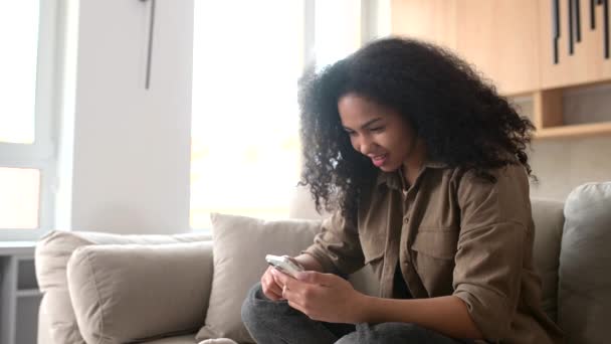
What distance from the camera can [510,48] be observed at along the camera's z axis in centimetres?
221

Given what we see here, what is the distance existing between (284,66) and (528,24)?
1268 millimetres

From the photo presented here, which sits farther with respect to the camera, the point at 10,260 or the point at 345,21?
the point at 345,21

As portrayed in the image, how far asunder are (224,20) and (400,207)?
5.75ft

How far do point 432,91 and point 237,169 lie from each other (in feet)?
5.60

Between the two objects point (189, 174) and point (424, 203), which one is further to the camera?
point (189, 174)

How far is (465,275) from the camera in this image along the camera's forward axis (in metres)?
1.12

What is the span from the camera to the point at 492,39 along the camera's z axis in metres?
2.27

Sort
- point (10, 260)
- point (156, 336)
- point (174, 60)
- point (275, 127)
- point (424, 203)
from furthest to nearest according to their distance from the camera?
1. point (275, 127)
2. point (174, 60)
3. point (10, 260)
4. point (156, 336)
5. point (424, 203)

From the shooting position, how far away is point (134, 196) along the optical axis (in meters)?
2.38

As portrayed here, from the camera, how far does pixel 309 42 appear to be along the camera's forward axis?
3.11m

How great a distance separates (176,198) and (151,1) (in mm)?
770

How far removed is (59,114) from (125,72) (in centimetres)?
30

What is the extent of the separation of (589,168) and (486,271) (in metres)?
1.26

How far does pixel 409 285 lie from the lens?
1.33 m

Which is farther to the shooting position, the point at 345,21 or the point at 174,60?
the point at 345,21

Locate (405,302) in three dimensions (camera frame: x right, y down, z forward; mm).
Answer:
(181, 235, 1142)

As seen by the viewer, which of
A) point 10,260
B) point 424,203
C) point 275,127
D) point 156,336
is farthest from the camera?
point 275,127

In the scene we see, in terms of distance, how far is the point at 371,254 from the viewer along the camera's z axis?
1.44m

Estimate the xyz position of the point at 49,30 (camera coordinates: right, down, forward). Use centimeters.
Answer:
(-97, -54, 239)

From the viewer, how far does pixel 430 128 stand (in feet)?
4.24

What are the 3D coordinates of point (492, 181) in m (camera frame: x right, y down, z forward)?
(0.35, 0.02, 1.17)

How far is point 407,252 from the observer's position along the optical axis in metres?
1.32
